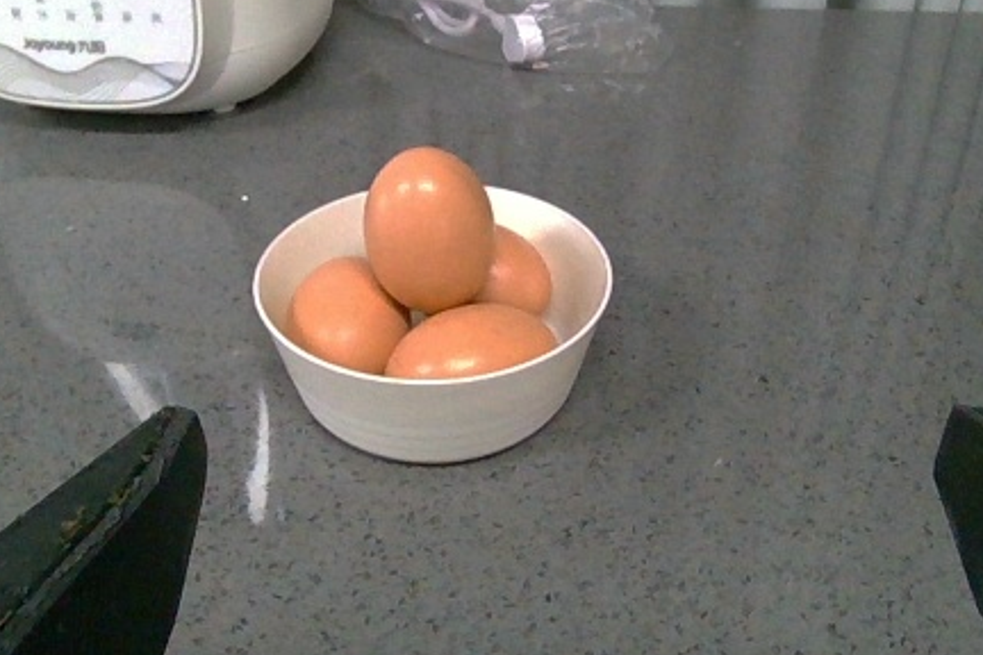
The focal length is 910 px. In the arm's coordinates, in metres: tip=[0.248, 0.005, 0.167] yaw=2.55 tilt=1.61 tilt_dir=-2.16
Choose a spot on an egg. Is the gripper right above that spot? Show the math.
Egg: at (428, 226)
Going straight down, the gripper lands: below the picture
Offset right in the picture ≈ -0.025 m
Offset up in the picture ≈ 0.176 m
Picture right, in the arm's axes = (cos(yaw), sin(yaw)) = (cos(2.55), sin(2.55)) = (-0.830, 0.558)
Picture up, in the arm's axes = (-sin(yaw), cos(yaw)) = (-0.558, -0.830)
Move = offset right × picture right + offset up × picture up = -0.025 × (-0.830, 0.558) + 0.176 × (-0.558, -0.830) = (-0.077, -0.160) m
Goal = tip + move = (0.248, 0.005) + (-0.077, -0.160) = (0.171, -0.155) m
Distance to move = √((-0.077)² + (-0.160)²) = 0.178 m
Lined up (within 0.02 m)? 0.178 ≥ 0.02, so no
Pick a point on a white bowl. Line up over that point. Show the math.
White bowl: at (435, 419)
Going straight down, the gripper lands: below the picture
Offset right in the picture ≈ -0.023 m
Offset up in the picture ≈ 0.135 m
Picture right, in the arm's axes = (cos(yaw), sin(yaw)) = (cos(2.55), sin(2.55)) = (-0.830, 0.558)
Picture up, in the arm's axes = (-sin(yaw), cos(yaw)) = (-0.558, -0.830)
Move = offset right × picture right + offset up × picture up = -0.023 × (-0.830, 0.558) + 0.135 × (-0.558, -0.830) = (-0.056, -0.125) m
Goal = tip + move = (0.248, 0.005) + (-0.056, -0.125) = (0.192, -0.120) m
Distance to move = √((-0.056)² + (-0.125)²) = 0.137 m
Lined up to begin with (within 0.02 m)? 0.137 ≥ 0.02, so no
